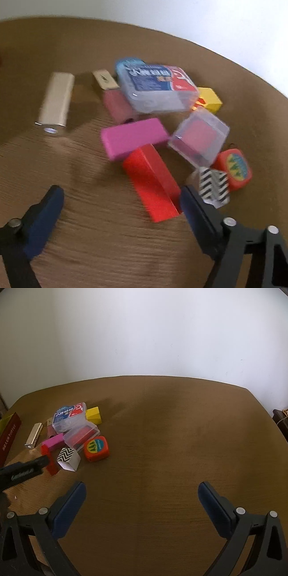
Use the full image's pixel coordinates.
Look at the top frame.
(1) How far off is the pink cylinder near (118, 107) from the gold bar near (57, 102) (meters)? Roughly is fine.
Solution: Around 0.06 m, point to point.
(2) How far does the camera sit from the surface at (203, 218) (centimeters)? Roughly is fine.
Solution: Close to 8 cm.
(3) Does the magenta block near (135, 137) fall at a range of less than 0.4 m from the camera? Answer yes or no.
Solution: yes
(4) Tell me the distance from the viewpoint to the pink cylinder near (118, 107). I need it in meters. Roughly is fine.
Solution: Looks like 0.18 m.
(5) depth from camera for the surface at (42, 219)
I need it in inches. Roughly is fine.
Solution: About 3 in from the camera.
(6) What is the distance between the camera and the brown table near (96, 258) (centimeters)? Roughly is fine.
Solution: 11 cm or so.
